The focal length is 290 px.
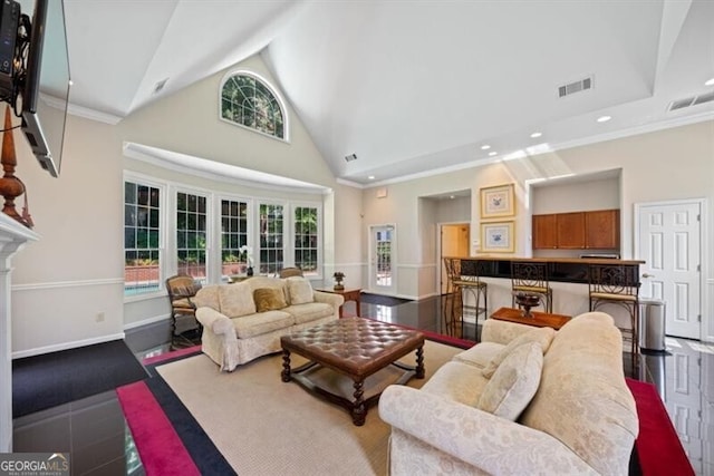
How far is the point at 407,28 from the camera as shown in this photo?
14.0 feet

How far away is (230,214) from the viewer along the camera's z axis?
6312 millimetres

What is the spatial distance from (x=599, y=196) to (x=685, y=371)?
3.57m

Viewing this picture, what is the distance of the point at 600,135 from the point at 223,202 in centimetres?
720

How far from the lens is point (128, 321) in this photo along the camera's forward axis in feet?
15.0

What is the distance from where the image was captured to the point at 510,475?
3.61 ft

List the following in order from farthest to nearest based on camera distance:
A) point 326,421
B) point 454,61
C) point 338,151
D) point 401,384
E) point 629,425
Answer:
1. point 338,151
2. point 454,61
3. point 401,384
4. point 326,421
5. point 629,425

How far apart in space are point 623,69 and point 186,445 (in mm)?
5890

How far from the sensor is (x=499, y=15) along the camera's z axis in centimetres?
364

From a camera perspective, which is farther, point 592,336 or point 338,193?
point 338,193

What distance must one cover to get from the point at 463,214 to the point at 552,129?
3.10 metres

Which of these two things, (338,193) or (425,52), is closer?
(425,52)

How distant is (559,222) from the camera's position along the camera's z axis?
5.79 meters

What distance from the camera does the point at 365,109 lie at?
19.0 feet

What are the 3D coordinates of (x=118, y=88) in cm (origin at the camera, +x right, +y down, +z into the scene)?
(-285, -179, 345)

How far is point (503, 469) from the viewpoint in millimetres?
1109

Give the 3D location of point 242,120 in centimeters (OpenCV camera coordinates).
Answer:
(-231, -237, 583)

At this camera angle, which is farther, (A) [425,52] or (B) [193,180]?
(B) [193,180]

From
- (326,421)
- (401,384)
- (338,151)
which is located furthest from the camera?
(338,151)

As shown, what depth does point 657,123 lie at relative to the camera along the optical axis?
4402mm

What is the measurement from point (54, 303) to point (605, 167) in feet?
27.5

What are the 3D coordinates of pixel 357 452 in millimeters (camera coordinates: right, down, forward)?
(4, 1398, 1881)

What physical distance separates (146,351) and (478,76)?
19.6 feet
